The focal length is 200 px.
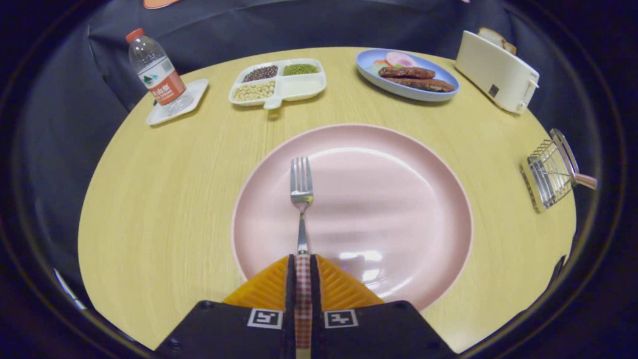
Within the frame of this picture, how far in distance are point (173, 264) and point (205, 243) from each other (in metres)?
0.05

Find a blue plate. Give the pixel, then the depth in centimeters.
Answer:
(407, 75), 25.2 centimeters

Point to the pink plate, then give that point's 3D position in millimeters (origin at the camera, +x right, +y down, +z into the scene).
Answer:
(397,194), at (74, 17, 174)

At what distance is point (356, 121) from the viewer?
9.37 inches

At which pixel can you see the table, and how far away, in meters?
[166,194], 0.185 meters

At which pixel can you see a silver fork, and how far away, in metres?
(301, 186), 0.180 metres

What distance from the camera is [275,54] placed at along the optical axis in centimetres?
39.8

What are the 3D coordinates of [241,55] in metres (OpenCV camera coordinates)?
(-0.232, -0.443, 0.453)

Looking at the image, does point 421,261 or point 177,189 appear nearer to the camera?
point 421,261

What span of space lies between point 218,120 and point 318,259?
0.841 ft

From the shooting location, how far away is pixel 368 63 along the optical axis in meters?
0.31

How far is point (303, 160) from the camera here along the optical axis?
0.19m

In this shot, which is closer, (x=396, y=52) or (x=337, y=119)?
(x=337, y=119)

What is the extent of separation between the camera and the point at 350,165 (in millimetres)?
192

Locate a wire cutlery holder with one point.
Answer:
[549, 174]

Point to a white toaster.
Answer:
[497,72]

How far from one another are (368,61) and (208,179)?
0.37 m

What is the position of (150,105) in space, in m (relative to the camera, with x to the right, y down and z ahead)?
(-0.438, -0.222, 0.329)

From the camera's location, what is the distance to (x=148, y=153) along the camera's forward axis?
0.23 m

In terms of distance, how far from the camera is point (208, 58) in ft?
1.40

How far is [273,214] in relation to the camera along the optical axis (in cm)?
16.6

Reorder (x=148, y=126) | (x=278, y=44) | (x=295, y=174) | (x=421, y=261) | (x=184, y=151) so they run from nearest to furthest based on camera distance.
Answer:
(x=421, y=261) → (x=295, y=174) → (x=184, y=151) → (x=148, y=126) → (x=278, y=44)

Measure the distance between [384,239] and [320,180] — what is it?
0.09 metres
